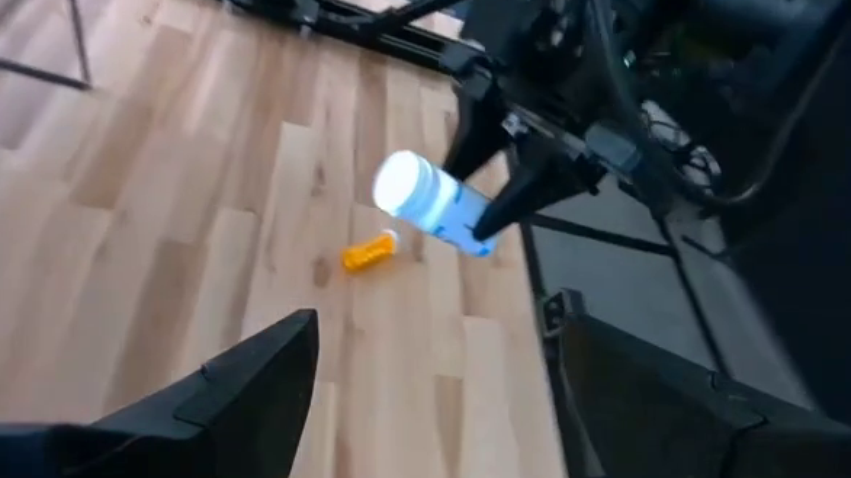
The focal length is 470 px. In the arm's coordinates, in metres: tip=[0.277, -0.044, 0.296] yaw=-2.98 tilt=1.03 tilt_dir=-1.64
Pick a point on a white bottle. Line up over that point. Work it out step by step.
White bottle: pixel (418, 192)
Where the gripper would land: below the image
Offset right in the image ≈ 0.035 m
Offset up in the image ≈ 0.149 m
Image right, in the arm's axes = (cos(yaw), sin(yaw)) = (cos(-2.98), sin(-2.98)) = (-0.987, -0.161)
Image up, in the arm's axes = (-sin(yaw), cos(yaw)) = (0.161, -0.987)
Move = offset right × image right + offset up × image up = 0.035 × (-0.987, -0.161) + 0.149 × (0.161, -0.987) = (-0.011, -0.153) m
Goal = tip + move = (0.277, -0.044) + (-0.011, -0.153) = (0.266, -0.197) m
Length of the move = √((-0.011)² + (-0.153)²) = 0.153 m
Lined up before the move (within 0.02 m)? 0.153 ≥ 0.02, so no
